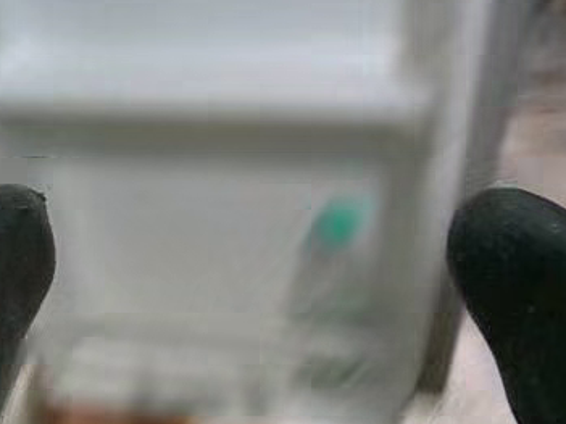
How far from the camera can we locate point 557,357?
83mm

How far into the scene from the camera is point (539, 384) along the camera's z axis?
87mm

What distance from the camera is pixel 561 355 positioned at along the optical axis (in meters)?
0.082

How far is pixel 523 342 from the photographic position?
90mm

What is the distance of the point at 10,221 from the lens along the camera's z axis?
0.280 feet
